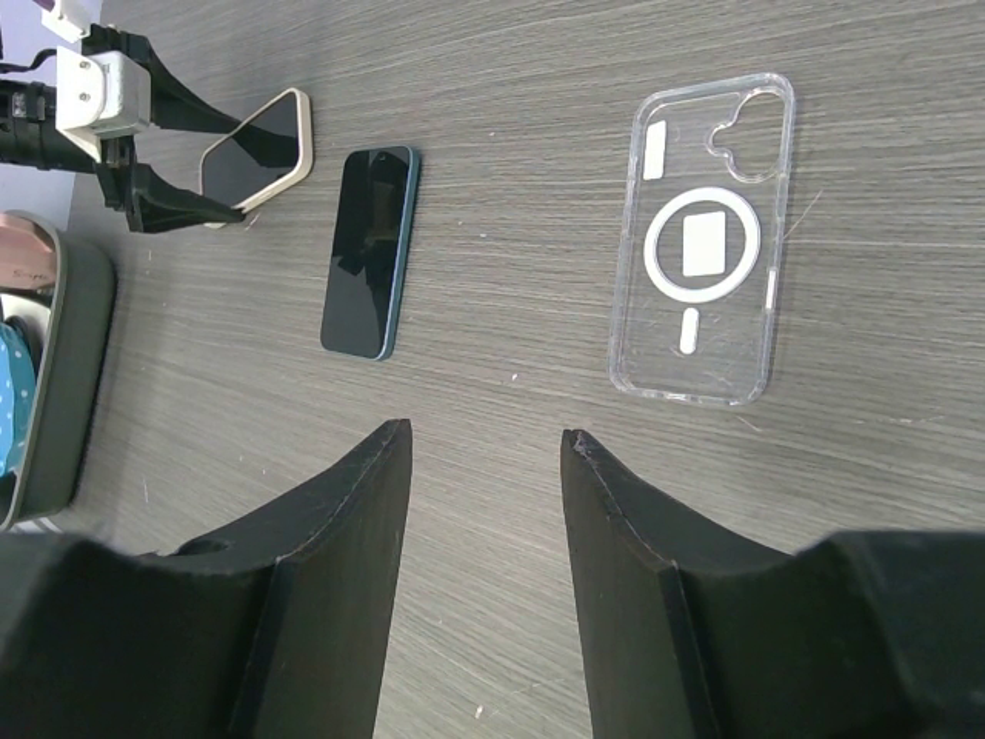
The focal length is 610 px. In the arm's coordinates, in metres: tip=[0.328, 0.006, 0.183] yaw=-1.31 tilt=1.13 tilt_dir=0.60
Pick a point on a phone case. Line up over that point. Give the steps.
Phone case: pixel (702, 222)
Where the gripper would land: (691, 451)
Offset right in the image ≈ 0.011 m
Offset up in the image ≈ 0.109 m
Image right, in the arm's axes = (cos(yaw), sin(yaw)) = (cos(-1.31), sin(-1.31)) = (0.258, -0.966)
Image up, in the arm's axes = (-sin(yaw), cos(yaw)) = (0.966, 0.258)
Move = offset right × image right + offset up × image up = 0.011 × (0.258, -0.966) + 0.109 × (0.966, 0.258) = (0.108, 0.017) m
New position = tip + move = (0.328, 0.006) + (0.108, 0.017) = (0.436, 0.023) m
Distance to move = √(0.108² + 0.017²) = 0.109 m
Lined up to begin with (within 0.02 m)? 0.109 ≥ 0.02, so no
